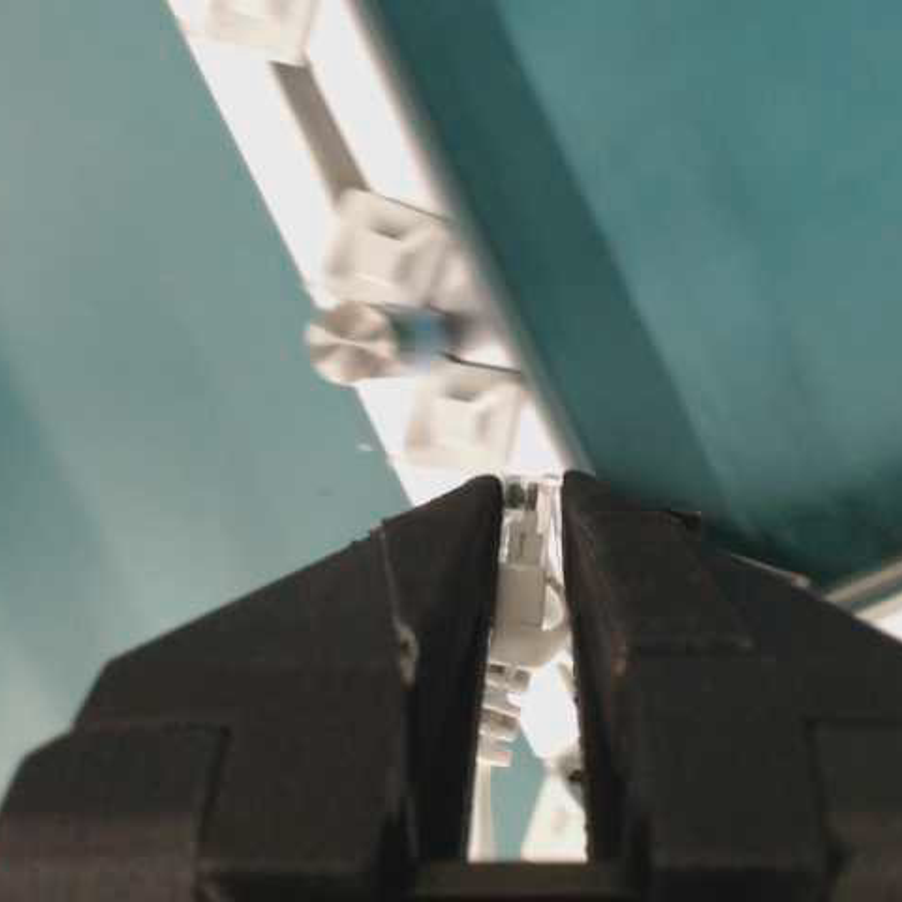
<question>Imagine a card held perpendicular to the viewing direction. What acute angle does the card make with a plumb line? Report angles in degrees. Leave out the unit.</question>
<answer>79</answer>
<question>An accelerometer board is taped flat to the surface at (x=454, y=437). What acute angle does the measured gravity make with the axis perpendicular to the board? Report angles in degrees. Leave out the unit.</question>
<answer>5</answer>
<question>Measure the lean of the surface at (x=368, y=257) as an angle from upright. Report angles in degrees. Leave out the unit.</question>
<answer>84</answer>
